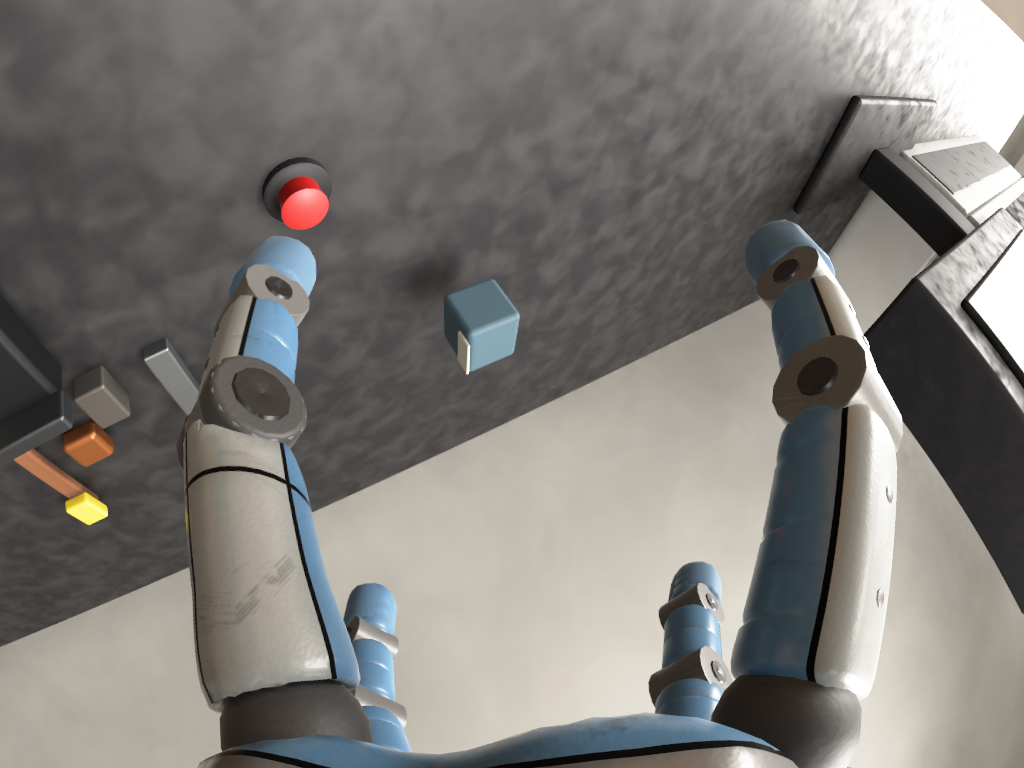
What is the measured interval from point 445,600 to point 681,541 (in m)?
0.653

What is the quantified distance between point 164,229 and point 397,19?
0.247 meters

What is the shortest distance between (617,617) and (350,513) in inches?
29.23

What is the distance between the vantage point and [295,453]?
715 millimetres

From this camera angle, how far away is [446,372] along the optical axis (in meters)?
0.765

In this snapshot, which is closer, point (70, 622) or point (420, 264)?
point (420, 264)

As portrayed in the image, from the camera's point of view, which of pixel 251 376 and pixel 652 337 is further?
pixel 652 337

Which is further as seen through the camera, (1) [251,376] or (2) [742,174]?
(2) [742,174]

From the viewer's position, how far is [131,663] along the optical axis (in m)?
0.974

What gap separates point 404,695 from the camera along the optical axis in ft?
3.481

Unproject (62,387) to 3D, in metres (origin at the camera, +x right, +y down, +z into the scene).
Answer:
(-0.447, 0.003, 0.380)

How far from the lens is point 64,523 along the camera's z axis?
20.26 inches

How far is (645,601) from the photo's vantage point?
1.238 m

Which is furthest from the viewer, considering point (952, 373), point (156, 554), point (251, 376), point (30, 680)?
point (30, 680)

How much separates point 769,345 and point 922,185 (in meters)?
0.973

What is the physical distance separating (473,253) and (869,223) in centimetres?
122.4

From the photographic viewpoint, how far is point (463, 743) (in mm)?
1012

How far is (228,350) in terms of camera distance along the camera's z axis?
66 mm

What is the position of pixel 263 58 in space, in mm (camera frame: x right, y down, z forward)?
(-175, -229, 286)

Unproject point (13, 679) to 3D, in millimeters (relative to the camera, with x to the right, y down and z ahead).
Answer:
(-1477, 875, 838)

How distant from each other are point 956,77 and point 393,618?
66.53 inches

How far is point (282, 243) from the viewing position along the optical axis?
94 millimetres

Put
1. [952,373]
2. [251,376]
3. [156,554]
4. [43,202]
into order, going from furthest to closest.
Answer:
1. [156,554]
2. [952,373]
3. [43,202]
4. [251,376]
